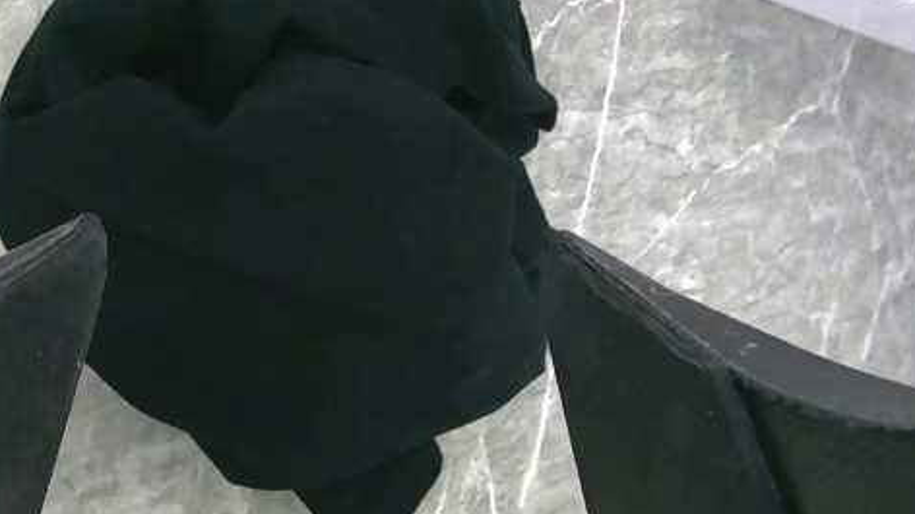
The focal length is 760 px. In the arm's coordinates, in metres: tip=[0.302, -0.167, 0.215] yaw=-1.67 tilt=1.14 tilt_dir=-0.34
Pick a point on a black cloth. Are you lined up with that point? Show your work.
Black cloth: pixel (289, 99)
Going straight down, the gripper lands at: (168, 266)
Gap right in the image ≈ 0.029 m
Gap up in the image ≈ 0.054 m
Image right, in the arm's axes = (cos(yaw), sin(yaw)) = (cos(-1.67), sin(-1.67)) = (-0.099, -0.995)
Image up, in the arm's axes = (-sin(yaw), cos(yaw)) = (0.995, -0.099)
Move = gap right * image right + gap up * image up = 0.029 * (-0.099, -0.995) + 0.054 * (0.995, -0.099) = (0.051, -0.034) m
New position = tip + move = (0.302, -0.167) + (0.051, -0.034) = (0.353, -0.201) m
Distance to move = sqrt(0.051^2 + (-0.034)^2) = 0.061 m
Lined up (within 0.02 m)? 0.061 >= 0.02, so no
